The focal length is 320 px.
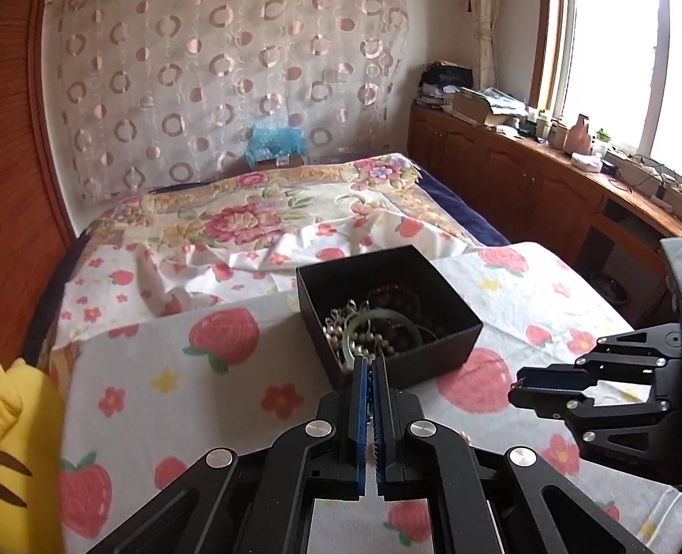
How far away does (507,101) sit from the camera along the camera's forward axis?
1411 millimetres

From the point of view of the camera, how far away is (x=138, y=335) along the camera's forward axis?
0.298 metres

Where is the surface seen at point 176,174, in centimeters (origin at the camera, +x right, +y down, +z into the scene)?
(-105.5, -64.8, 175.9)

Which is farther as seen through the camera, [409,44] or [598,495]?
[409,44]

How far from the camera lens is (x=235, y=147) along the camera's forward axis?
1.821 m

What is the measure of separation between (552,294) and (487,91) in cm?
170.9

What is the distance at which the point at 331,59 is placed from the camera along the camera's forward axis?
165.2 centimetres

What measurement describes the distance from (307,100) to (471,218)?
1349 mm

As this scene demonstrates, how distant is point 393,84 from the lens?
1.871 m

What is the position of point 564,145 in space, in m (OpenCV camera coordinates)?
(1.140, -0.703, 1.246)

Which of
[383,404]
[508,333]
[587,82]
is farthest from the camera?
[587,82]

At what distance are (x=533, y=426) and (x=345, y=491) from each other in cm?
24.0

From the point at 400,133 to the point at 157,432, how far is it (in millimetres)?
2313

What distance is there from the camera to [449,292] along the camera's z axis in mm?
280

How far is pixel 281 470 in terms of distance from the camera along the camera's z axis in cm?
6.2

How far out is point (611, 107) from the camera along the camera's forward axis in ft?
3.558

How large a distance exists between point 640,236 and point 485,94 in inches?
45.09

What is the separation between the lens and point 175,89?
1438 mm

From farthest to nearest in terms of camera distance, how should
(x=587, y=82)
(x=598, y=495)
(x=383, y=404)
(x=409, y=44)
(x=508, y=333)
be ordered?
(x=409, y=44)
(x=587, y=82)
(x=508, y=333)
(x=598, y=495)
(x=383, y=404)

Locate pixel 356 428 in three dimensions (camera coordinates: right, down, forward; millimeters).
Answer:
(4, 41, 79)

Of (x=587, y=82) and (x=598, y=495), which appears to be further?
(x=587, y=82)

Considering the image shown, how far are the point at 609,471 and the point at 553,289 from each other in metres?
0.260

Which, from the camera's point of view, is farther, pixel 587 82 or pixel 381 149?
pixel 381 149
